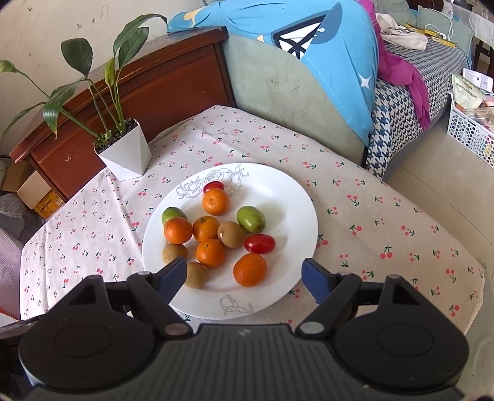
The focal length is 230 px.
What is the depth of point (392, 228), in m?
0.22
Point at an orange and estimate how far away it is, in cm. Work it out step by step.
Pixel: (251, 267)
Endpoints: (236, 280), (264, 259)
Apparent size = √((264 - 236)² + (280 - 259)²) = 35 px
Actual size ≈ 3.3 cm
Depth = focal length × actual size / apparent size = 230 × 3.3 / 35 = 21.7 cm
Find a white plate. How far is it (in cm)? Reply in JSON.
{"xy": [259, 185], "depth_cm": 29.3}
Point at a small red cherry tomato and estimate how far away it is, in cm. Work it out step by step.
Pixel: (258, 242)
Endpoints: (244, 243), (275, 243)
Apparent size = 275 - 244 = 31 px
Actual size ≈ 3.1 cm
Depth = focal length × actual size / apparent size = 230 × 3.1 / 31 = 23.0 cm
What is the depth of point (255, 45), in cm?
34.6
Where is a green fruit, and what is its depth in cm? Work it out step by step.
Pixel: (251, 219)
Endpoints: (240, 208), (262, 230)
Apparent size = √((262 - 240)² + (230 - 208)²) = 31 px
Actual size ≈ 3.4 cm
Depth = focal length × actual size / apparent size = 230 × 3.4 / 31 = 25.2 cm
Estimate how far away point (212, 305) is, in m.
0.20
